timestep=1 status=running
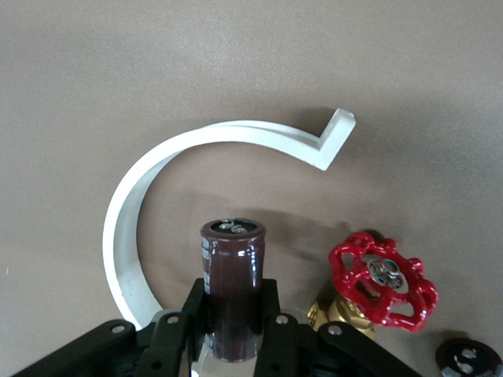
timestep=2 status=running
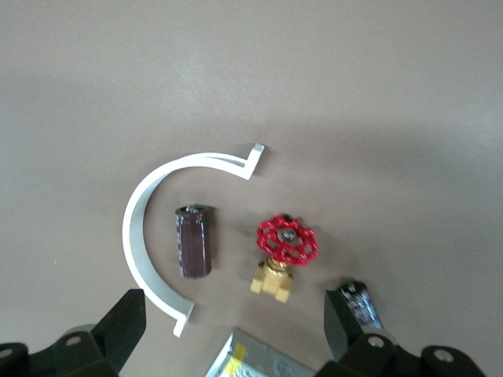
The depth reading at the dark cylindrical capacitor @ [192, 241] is 266 millimetres.
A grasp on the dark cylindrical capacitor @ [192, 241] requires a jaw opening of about 28 millimetres.
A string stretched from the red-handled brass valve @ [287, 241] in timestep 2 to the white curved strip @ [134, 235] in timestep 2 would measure 148 millimetres.
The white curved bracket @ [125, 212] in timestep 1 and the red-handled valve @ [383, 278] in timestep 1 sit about 141 millimetres from each other.
